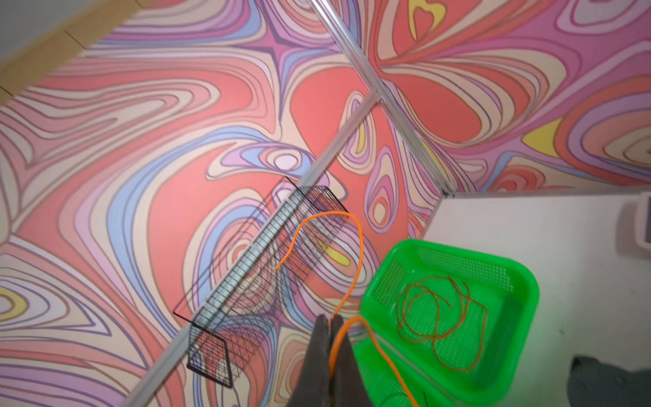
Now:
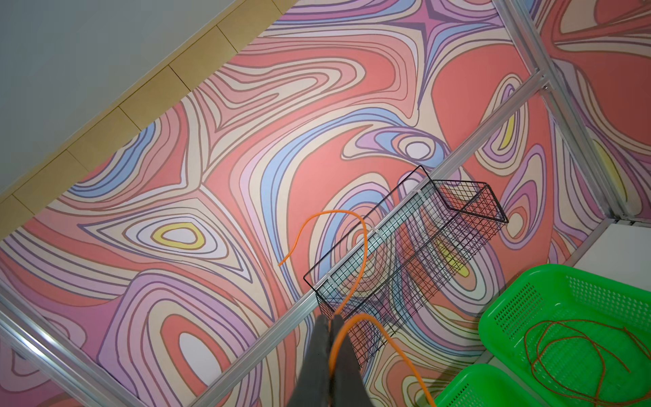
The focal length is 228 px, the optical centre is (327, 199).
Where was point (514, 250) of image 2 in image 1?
[382, 234]
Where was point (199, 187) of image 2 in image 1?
[9, 240]
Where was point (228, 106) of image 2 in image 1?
[42, 136]
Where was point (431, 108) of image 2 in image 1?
[292, 123]
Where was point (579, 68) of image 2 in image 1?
[398, 86]
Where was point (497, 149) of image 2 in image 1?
[355, 153]
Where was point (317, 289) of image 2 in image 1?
[193, 319]
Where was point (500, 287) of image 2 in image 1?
[377, 267]
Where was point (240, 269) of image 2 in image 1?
[90, 324]
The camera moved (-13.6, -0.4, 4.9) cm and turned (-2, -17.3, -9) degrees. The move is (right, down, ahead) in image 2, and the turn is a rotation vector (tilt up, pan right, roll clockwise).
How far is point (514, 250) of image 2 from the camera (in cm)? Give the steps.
Same point in image 1: (382, 234)
Lens distortion: small
With the camera's turn undone = (382, 234) rotated by (2, 17.3, 9) degrees = (456, 245)
Parallax in x = 456 - 514 = -58 px
Pixels from centre = 456 - 327 = 129 px
Depth = (focal length · move right - pixels from centre · move ahead) / parallax = (228 · (-13.6) - 129 · 4.9) / (-58) = (-3100.8 - 632.1) / (-58) = -3732.9 / (-58) = 64.4 cm
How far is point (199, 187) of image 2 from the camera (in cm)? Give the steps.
Same point in image 1: (9, 240)
Lens distortion: small
With the camera's turn undone = (9, 240) rotated by (2, 17.3, 9) degrees = (154, 190)
Parallax in x = 154 - 199 = -45 px
Pixels from centre = 154 - 327 = -173 px
Depth = (focal length · move right - pixels from centre · move ahead) / parallax = (228 · (-13.6) - (-173) · 4.9) / (-45) = (-3100.8 - (-847.7)) / (-45) = -2253.1 / (-45) = 50.1 cm
